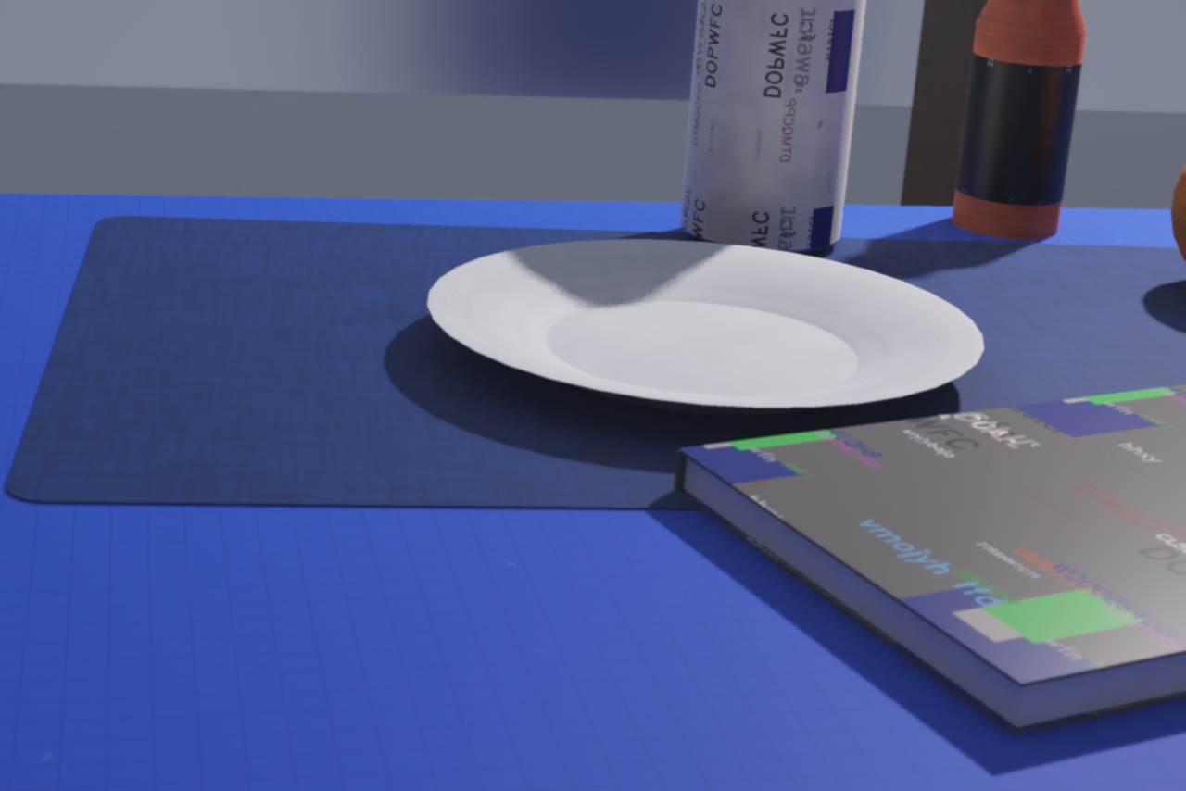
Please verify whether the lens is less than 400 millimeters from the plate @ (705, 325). no
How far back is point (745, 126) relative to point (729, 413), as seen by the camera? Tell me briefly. Depth-wise, point (745, 126) exceeds point (729, 413) by 162 millimeters.
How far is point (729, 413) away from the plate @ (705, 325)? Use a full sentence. The segment joining point (729, 413) and the plate @ (705, 325) has a length of 82 millimeters.
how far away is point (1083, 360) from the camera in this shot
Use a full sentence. The distance between the camera and point (1083, 360) comes out to 736 millimeters.
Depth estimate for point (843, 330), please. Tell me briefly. Point (843, 330) lies at roughly 732 millimeters from the camera.
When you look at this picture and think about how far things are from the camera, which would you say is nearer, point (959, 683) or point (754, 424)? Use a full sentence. Between point (959, 683) and point (754, 424), the lens is nearest to point (959, 683).
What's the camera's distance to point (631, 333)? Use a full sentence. Seen from the camera, point (631, 333) lies at a depth of 716 millimeters.
